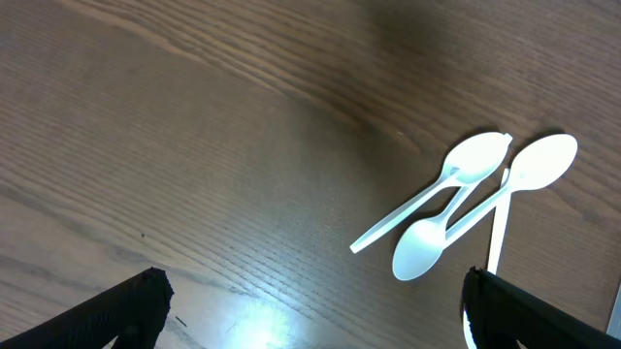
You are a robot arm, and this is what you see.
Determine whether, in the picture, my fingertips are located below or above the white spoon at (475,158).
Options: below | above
below
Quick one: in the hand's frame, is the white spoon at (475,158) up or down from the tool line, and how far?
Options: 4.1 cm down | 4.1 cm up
4.1 cm down
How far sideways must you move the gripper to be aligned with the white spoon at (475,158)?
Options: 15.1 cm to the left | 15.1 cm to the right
15.1 cm to the right
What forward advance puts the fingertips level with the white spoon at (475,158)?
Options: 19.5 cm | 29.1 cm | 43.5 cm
19.5 cm
